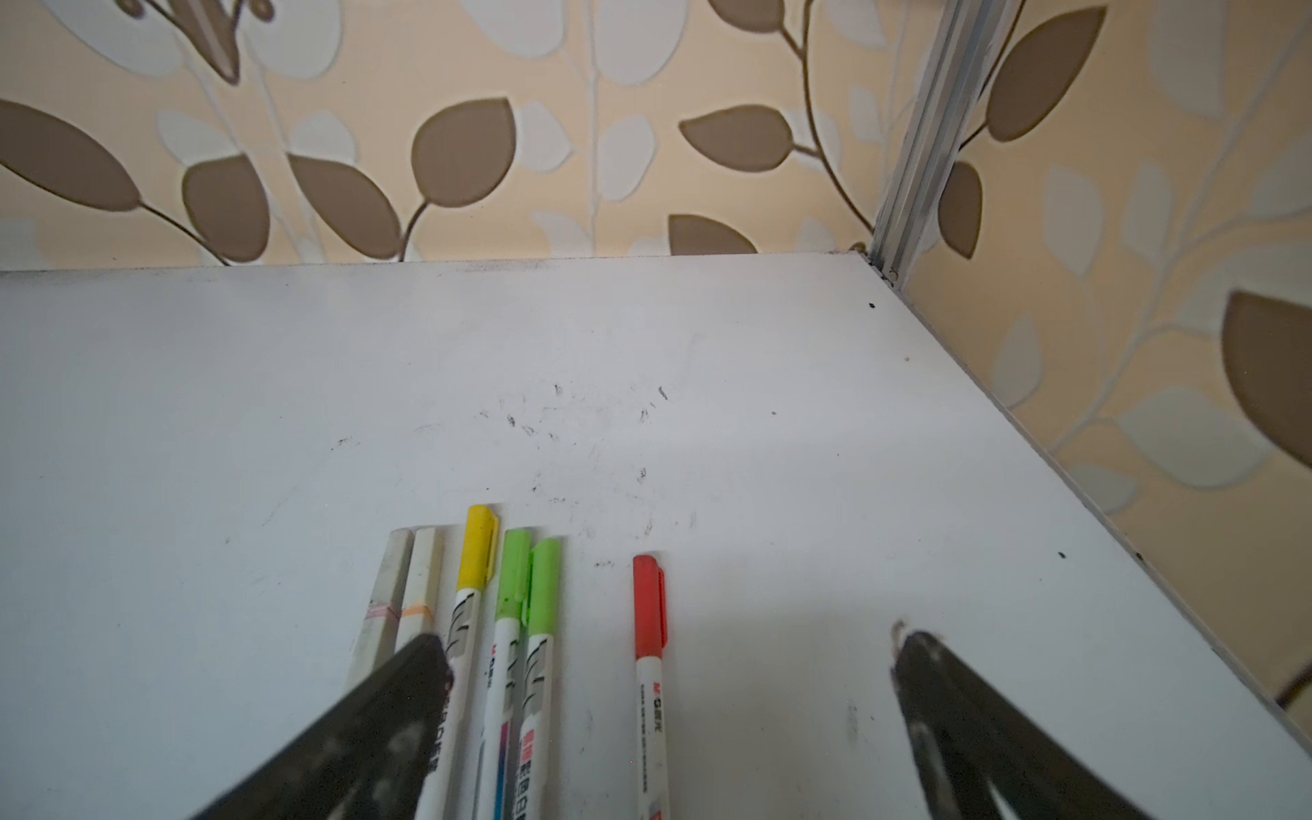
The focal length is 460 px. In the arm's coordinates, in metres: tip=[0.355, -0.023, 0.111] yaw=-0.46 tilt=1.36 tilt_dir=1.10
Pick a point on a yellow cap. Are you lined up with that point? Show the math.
Yellow cap: at (480, 527)
Where the gripper would land if lowered vertically: (655, 790)
Error right in the image ≈ -0.086 m
Error up in the image ≈ 0.093 m
Image right, in the arm's axes = (cos(yaw), sin(yaw)) = (cos(-0.46), sin(-0.46)) = (0.896, -0.444)
Image up, in the arm's axes = (-sin(yaw), cos(yaw)) = (0.444, 0.896)
Move = error right × image right + error up × image up = -0.086 × (0.896, -0.444) + 0.093 × (0.444, 0.896) = (-0.036, 0.122) m
Goal = tip + move = (0.355, -0.023) + (-0.036, 0.122) = (0.319, 0.099) m
Distance to move = √((-0.036)² + 0.122²) = 0.127 m
Lined up (within 0.02 m)? 0.127 ≥ 0.02, so no
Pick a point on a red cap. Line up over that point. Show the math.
Red cap: at (649, 576)
Where the gripper would land if lowered vertically: (655, 790)
Error right in the image ≈ -0.005 m
Error up in the image ≈ 0.070 m
Image right, in the arm's axes = (cos(yaw), sin(yaw)) = (cos(-0.46), sin(-0.46)) = (0.896, -0.444)
Image up, in the arm's axes = (-sin(yaw), cos(yaw)) = (0.444, 0.896)
Move = error right × image right + error up × image up = -0.005 × (0.896, -0.444) + 0.070 × (0.444, 0.896) = (0.027, 0.065) m
Goal = tip + move = (0.355, -0.023) + (0.027, 0.065) = (0.382, 0.042) m
Distance to move = √(0.027² + 0.065²) = 0.070 m
Lined up before the move (within 0.02 m)? 0.070 ≥ 0.02, so no
